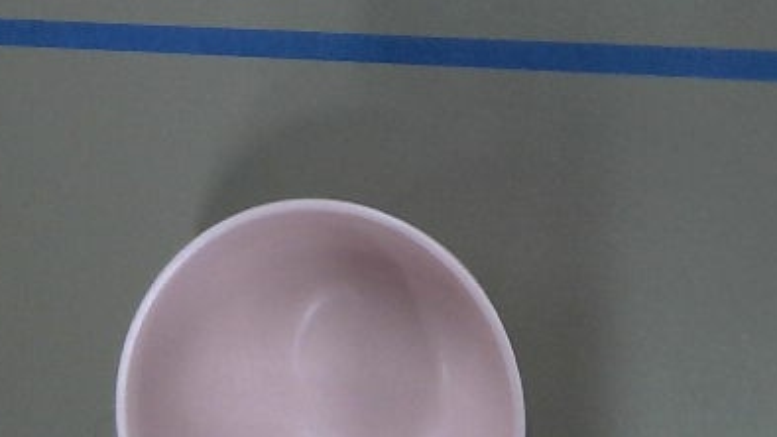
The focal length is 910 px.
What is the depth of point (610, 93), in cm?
31.0
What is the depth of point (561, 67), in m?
0.31
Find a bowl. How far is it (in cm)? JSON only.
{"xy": [319, 384], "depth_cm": 31.3}
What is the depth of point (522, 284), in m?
0.31
